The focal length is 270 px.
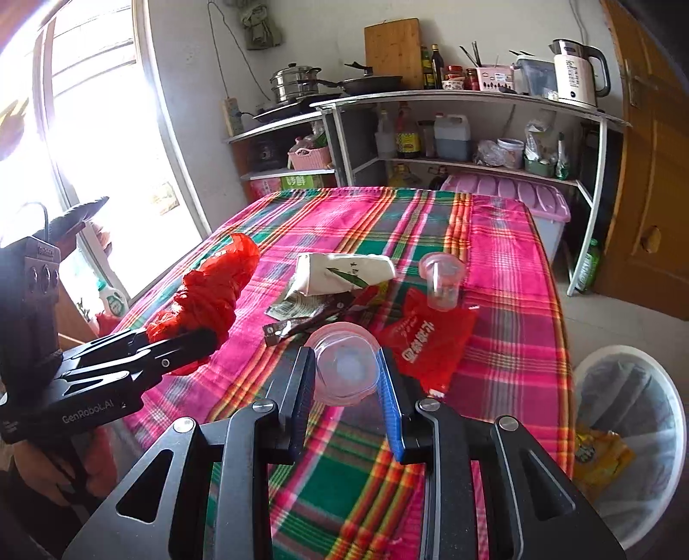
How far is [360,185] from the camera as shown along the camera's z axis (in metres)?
1.179

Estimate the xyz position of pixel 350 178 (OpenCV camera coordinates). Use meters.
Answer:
(0.033, -0.486, 1.083)

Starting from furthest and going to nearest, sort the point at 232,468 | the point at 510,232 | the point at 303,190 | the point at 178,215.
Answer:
the point at 178,215 → the point at 303,190 → the point at 510,232 → the point at 232,468

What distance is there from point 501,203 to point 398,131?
0.902 m

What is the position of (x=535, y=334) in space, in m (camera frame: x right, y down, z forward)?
(0.174, 0.040, 0.192)

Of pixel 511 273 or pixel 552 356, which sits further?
pixel 511 273

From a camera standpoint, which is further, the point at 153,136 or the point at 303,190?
the point at 153,136

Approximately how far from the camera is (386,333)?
8.24 inches

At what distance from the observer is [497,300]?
23.4 centimetres

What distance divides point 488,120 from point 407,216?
3.410ft

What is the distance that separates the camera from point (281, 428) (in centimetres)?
7.3

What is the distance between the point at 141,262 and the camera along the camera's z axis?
1.221 metres

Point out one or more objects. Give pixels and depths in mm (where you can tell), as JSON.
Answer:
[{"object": "clear cup", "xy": [345, 366]}, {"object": "desk", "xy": [517, 328], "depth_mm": 202}]

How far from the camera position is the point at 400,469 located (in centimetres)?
14.0

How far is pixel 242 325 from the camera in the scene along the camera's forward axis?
0.904 feet

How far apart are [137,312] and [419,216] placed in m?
0.491

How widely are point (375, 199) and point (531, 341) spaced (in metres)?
0.377

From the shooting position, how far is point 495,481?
51 millimetres
